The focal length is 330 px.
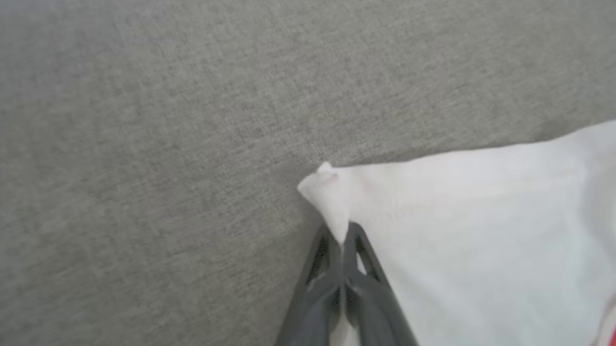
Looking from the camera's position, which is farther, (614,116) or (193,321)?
(614,116)

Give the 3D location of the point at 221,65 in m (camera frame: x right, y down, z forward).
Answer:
(-0.035, -0.044, 0.138)

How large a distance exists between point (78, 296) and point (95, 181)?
0.04m

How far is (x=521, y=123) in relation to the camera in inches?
5.80

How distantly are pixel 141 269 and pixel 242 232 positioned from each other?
34mm

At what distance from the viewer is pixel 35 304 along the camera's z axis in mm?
109

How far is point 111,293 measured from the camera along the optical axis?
11.2cm

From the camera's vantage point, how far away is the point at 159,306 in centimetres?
11.1

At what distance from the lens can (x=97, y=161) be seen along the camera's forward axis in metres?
0.12

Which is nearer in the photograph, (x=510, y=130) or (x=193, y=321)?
(x=193, y=321)

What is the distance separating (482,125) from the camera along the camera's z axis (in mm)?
144

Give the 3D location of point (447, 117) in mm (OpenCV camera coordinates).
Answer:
(63, -26, 144)

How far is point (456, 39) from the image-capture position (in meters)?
0.16

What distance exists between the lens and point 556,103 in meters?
0.15

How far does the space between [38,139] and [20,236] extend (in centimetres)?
3.4

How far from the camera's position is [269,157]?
130mm

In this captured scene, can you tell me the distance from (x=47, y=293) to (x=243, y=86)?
0.320ft

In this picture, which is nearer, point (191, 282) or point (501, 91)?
point (191, 282)

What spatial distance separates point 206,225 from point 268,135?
4.2cm

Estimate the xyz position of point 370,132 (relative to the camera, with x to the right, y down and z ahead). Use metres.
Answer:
(0.027, -0.017, 0.138)

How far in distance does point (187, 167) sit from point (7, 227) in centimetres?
6.0
